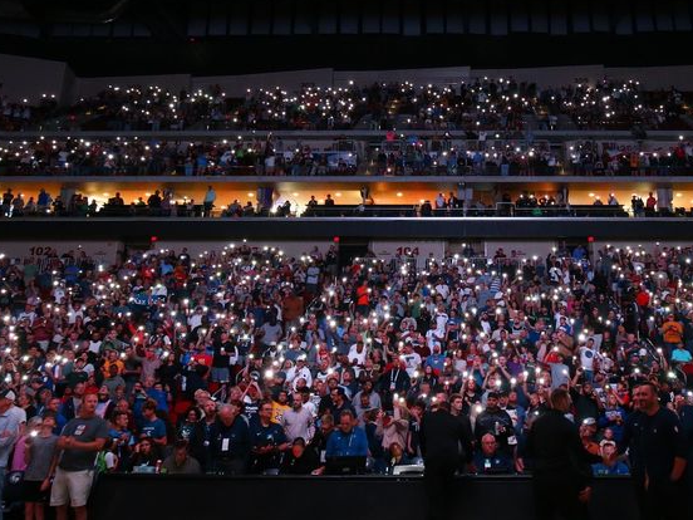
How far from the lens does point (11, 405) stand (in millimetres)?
8046

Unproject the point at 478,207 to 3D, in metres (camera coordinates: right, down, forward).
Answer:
(5.07, -1.98, 23.69)

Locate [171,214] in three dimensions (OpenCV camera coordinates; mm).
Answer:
(-6464, -1862, 26144)

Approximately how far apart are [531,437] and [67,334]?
511 inches

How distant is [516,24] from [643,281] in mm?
18829

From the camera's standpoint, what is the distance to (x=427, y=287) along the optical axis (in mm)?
17638

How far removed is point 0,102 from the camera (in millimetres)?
33003

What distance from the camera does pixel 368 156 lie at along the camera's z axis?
27313mm

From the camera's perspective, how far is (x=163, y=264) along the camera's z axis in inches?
873

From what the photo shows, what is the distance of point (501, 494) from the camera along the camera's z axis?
654 cm

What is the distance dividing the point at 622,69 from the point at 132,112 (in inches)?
950

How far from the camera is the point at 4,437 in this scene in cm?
782

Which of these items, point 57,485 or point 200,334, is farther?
point 200,334

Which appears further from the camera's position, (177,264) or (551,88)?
(551,88)

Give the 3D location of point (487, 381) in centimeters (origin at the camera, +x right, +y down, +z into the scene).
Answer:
(234, 195, 1041)

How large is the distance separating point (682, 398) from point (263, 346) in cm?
1175

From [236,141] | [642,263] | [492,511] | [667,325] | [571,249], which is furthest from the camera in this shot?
[236,141]

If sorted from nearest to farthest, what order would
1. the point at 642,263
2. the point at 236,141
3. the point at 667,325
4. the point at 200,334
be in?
the point at 667,325 → the point at 200,334 → the point at 642,263 → the point at 236,141

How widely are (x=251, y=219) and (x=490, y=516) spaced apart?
19.7 metres

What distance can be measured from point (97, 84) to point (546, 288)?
2746 centimetres

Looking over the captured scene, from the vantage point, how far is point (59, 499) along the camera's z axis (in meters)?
7.59

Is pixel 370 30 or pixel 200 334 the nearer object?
pixel 200 334

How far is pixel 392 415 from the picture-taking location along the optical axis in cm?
958
